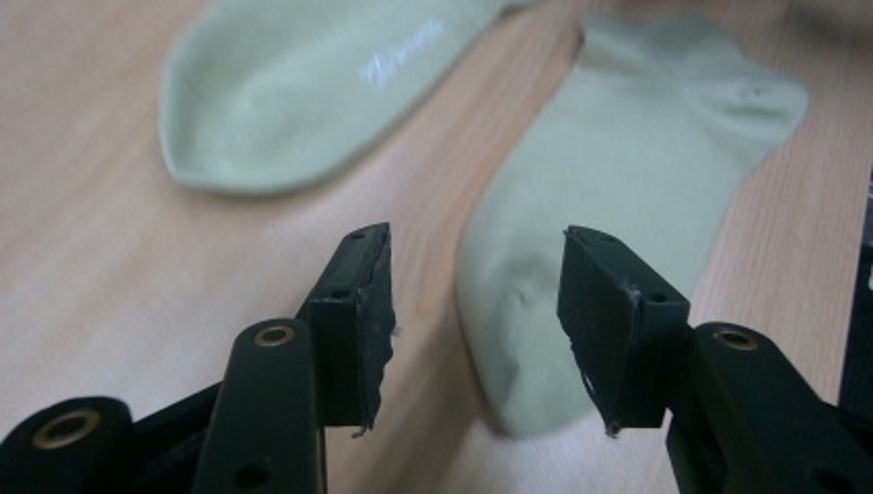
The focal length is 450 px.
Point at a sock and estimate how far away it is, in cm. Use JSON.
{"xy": [668, 114], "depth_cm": 18.0}
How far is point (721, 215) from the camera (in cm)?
16.3
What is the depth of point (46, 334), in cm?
12.1
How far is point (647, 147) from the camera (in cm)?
17.2
